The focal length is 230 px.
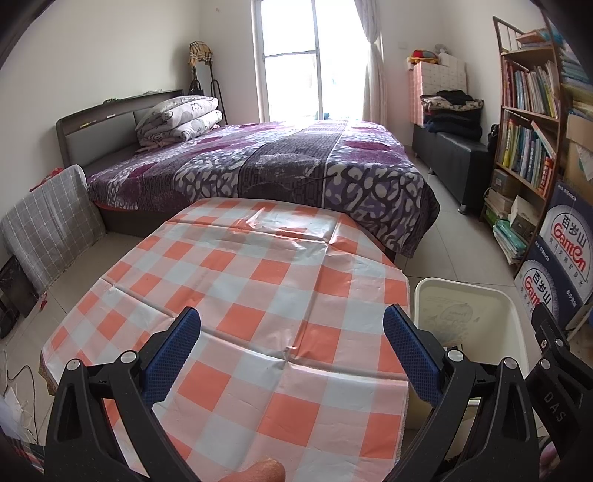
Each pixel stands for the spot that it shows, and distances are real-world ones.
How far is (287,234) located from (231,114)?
269.7cm

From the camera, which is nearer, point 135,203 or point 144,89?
point 135,203

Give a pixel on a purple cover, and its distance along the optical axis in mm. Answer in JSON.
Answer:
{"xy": [278, 163], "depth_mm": 638}

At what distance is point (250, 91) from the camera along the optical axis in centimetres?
226.6

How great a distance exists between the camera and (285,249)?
43.3cm

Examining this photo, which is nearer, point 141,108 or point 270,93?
point 141,108

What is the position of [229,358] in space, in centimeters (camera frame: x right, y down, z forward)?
(-8.0, 14.4, 26.0)

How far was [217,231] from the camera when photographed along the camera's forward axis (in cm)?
49.6

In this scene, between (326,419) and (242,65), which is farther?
(242,65)

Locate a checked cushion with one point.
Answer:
[48,219]

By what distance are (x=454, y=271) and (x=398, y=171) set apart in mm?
470

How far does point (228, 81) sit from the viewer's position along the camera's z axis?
2.209m

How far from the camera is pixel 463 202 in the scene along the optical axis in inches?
39.06

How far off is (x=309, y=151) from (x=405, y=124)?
2023 millimetres

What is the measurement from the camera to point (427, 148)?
156.6 centimetres

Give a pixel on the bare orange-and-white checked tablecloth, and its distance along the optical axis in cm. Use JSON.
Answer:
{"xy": [259, 281], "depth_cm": 37.4}

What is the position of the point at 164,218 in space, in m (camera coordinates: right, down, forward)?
(-0.537, -0.114, 0.848)

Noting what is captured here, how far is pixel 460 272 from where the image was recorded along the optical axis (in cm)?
69.3

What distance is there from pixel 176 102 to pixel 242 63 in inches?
49.43

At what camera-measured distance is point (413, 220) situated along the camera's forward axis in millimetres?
545
